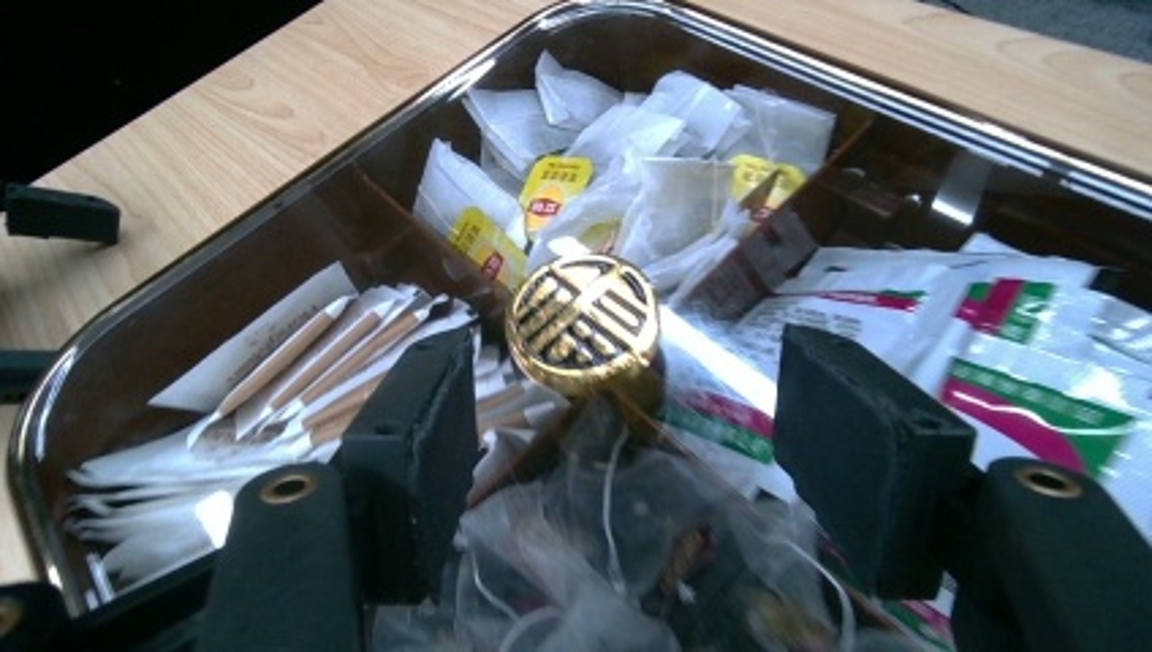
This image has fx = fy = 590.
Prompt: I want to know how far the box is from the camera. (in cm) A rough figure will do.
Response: 17 cm

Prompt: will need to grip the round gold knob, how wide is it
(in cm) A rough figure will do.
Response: 3 cm

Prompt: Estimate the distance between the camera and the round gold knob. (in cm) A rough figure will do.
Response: 13 cm

